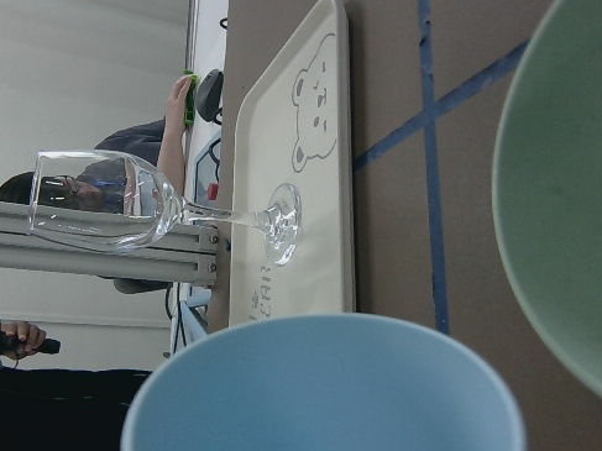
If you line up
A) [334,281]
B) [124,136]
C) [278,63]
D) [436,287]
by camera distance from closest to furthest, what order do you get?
[436,287] < [334,281] < [278,63] < [124,136]

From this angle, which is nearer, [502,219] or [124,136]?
[502,219]

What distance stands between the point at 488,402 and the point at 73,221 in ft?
1.081

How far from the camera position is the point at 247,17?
66.7 centimetres

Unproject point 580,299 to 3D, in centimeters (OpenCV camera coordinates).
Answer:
(8.2, 2.2, 17.3)

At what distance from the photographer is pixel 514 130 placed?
0.621ft

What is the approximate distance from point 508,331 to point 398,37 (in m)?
0.199

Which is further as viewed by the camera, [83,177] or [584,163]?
[83,177]

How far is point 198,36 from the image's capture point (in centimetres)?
134.7

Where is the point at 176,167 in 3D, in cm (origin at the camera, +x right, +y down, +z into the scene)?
(-28.9, -13.4, 131.8)

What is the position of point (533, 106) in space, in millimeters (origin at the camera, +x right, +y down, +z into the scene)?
(75, -38, 188)

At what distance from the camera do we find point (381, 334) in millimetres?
181

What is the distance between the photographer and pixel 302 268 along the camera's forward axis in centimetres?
44.3

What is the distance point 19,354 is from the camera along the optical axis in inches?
47.68

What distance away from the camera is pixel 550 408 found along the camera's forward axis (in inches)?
8.98

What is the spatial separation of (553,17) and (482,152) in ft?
0.353

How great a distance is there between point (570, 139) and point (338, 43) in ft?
0.807

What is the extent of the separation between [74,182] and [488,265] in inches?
11.18

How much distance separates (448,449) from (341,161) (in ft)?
0.798

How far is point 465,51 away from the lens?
0.301 m

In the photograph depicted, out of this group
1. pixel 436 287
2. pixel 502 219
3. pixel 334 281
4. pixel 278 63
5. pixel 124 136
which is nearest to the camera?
pixel 502 219

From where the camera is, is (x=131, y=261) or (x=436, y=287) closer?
(x=436, y=287)

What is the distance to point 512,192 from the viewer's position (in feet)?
0.618
